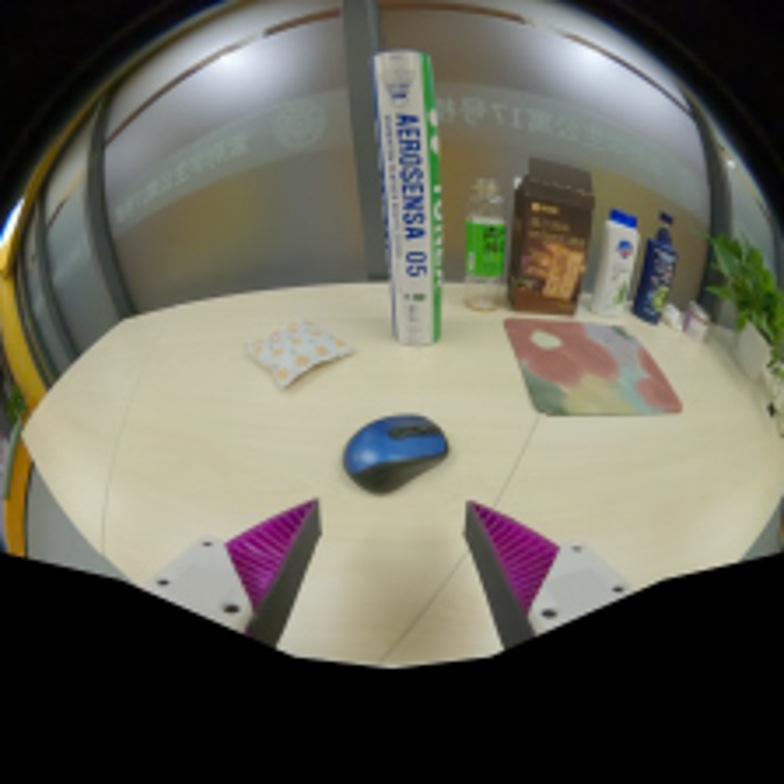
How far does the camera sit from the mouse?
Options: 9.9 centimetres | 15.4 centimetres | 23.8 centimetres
23.8 centimetres
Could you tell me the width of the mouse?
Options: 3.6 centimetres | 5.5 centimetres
5.5 centimetres
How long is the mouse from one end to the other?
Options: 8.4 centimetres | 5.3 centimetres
8.4 centimetres
